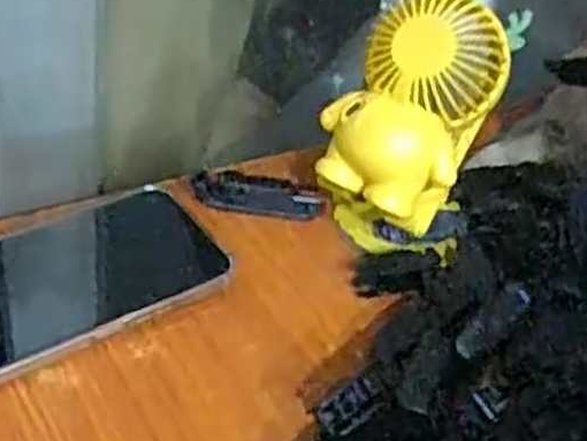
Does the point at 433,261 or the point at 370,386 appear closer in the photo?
the point at 370,386

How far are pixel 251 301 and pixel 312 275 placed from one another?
0.042 meters

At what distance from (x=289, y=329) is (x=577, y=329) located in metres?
0.134

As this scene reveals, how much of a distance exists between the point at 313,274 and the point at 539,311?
12.4cm

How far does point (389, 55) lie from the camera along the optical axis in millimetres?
425

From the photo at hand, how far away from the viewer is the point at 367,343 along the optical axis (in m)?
0.440

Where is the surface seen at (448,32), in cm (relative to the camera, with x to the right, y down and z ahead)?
(7.0, -8.5, 41.4)

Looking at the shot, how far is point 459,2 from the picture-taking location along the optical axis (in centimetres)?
41.8

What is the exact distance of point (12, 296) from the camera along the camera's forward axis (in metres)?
0.528

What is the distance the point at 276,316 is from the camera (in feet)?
1.502

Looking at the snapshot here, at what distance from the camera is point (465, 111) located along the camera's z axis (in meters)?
0.438

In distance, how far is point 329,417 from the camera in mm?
380

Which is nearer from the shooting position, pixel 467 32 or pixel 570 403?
pixel 570 403

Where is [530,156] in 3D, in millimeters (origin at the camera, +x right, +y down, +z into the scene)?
(140, -38, 548)

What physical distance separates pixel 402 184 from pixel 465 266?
0.209 feet

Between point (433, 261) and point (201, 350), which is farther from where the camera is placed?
point (433, 261)

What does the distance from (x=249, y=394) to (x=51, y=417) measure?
89 millimetres

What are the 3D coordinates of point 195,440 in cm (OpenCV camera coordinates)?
(-4.3, 9.5, 39.6)

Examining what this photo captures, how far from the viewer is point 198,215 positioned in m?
0.493

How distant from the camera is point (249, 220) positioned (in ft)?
1.678

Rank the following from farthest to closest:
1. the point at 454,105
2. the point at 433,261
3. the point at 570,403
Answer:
the point at 433,261
the point at 454,105
the point at 570,403

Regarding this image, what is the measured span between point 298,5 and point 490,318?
57.8 cm

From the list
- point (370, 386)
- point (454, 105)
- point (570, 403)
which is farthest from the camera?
point (454, 105)
